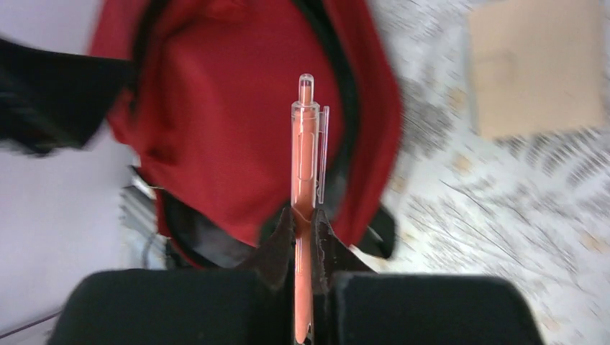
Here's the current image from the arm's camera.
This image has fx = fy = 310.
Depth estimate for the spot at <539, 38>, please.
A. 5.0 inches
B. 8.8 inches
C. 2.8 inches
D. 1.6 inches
B. 8.8 inches
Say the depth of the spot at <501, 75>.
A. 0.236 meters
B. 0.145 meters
A. 0.236 meters
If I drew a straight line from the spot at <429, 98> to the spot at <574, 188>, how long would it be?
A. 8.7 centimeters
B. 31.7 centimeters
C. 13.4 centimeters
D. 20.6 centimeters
C. 13.4 centimeters
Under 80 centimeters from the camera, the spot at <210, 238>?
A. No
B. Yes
B. Yes
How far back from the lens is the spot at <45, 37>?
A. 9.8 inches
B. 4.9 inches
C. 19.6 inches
C. 19.6 inches
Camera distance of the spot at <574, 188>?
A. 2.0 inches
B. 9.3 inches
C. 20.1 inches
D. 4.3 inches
B. 9.3 inches
